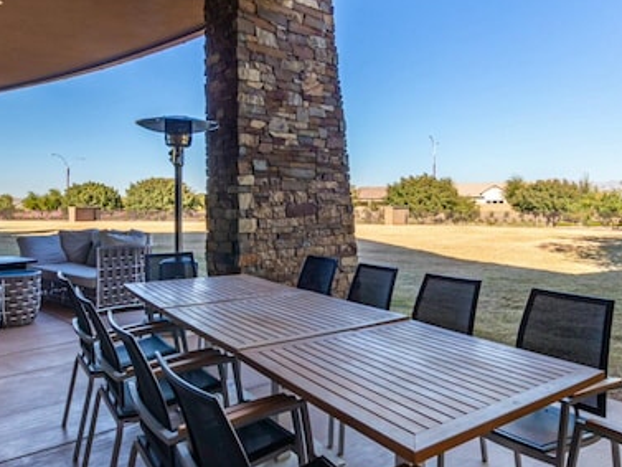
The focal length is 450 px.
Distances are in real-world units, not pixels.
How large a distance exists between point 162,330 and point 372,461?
1369 millimetres

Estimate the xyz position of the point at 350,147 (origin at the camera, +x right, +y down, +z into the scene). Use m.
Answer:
(0.48, -1.02, 5.22)

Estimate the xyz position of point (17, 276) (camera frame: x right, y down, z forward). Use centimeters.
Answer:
(-308, 43, 504)

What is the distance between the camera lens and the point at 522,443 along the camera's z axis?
1728 mm

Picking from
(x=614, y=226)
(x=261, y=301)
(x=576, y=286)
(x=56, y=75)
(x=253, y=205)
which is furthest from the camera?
(x=56, y=75)

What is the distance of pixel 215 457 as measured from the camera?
1198 millimetres

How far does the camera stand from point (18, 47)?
6.65 m

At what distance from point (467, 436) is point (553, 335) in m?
1.06

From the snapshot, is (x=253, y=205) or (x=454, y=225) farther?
(x=454, y=225)

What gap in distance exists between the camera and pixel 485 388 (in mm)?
1462

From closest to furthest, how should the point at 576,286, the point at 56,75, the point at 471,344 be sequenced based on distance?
the point at 471,344 < the point at 576,286 < the point at 56,75

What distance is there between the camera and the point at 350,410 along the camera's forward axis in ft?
4.37

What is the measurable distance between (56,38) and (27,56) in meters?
1.23

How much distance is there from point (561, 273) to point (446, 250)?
1943mm

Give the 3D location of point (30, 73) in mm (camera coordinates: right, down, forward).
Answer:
(-4902, -2846, 8103)

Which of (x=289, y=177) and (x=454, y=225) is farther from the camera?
(x=454, y=225)

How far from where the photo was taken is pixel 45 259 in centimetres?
657

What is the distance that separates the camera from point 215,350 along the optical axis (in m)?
2.23

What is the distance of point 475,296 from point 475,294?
0.06 feet

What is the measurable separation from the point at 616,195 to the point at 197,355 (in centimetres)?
664

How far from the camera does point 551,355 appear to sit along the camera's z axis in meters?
2.00

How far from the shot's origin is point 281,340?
2.00m

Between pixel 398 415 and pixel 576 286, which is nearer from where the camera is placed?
pixel 398 415
